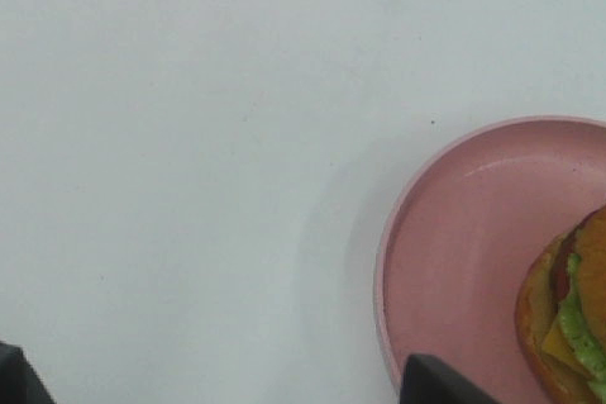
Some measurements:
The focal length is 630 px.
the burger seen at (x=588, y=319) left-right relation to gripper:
right
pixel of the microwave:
can't see any microwave
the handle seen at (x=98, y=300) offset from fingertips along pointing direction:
no handle visible
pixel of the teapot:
not in this picture
